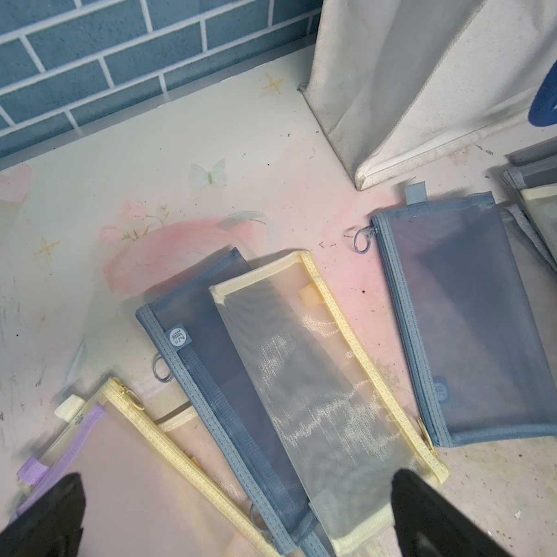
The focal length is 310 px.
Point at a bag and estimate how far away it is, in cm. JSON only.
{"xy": [348, 436], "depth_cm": 27.8}
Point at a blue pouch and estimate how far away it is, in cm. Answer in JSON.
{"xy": [181, 320], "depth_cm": 30.7}
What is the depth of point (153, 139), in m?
0.39
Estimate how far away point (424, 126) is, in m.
0.29
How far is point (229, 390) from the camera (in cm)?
28.7
